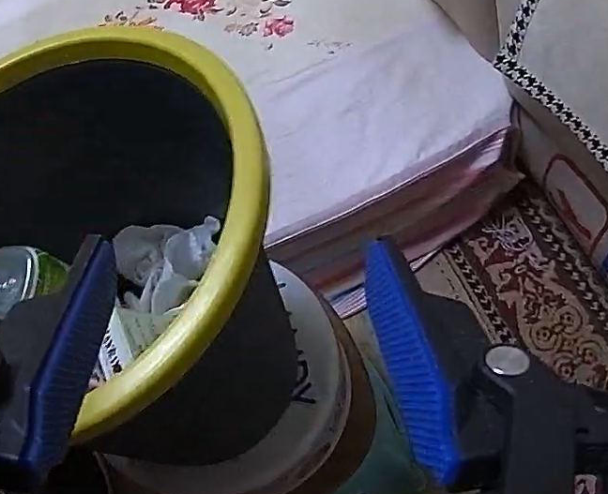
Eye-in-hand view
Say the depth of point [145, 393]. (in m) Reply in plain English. Approximately 0.189m.
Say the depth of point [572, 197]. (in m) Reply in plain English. Approximately 0.766m.
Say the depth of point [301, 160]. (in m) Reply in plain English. Approximately 0.821m.
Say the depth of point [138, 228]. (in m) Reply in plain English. Approximately 0.419m.
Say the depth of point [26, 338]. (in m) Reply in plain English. Approximately 0.085m.
